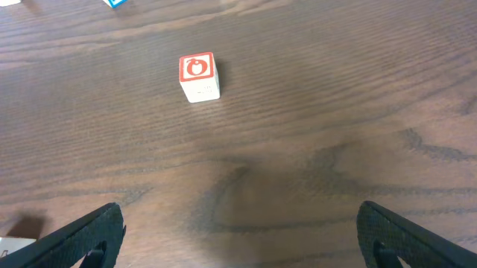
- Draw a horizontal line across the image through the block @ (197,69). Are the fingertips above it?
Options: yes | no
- no
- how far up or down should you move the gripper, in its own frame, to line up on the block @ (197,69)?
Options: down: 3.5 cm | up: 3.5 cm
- up: 3.5 cm
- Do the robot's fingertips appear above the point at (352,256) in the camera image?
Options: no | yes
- yes
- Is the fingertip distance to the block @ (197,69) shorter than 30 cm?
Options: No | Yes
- Yes
